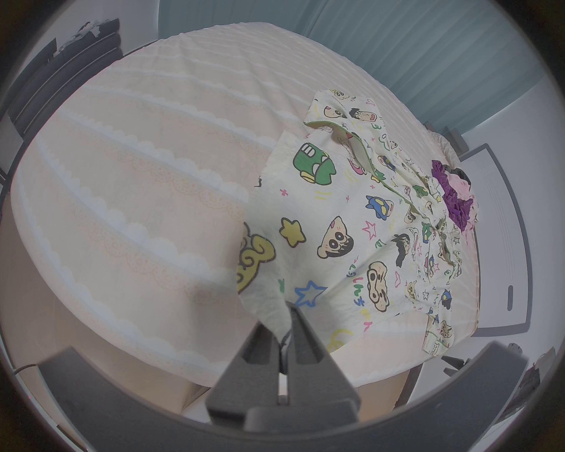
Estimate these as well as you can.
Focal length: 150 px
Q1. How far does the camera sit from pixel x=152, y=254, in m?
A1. 0.099 m

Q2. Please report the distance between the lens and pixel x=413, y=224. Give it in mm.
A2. 209 mm

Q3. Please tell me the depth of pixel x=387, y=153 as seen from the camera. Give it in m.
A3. 0.243 m

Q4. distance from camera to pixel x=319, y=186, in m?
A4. 0.147 m

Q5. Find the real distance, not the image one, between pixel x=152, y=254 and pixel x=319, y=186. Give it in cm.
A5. 16.1 cm

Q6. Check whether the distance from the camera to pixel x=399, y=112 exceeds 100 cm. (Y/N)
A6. N

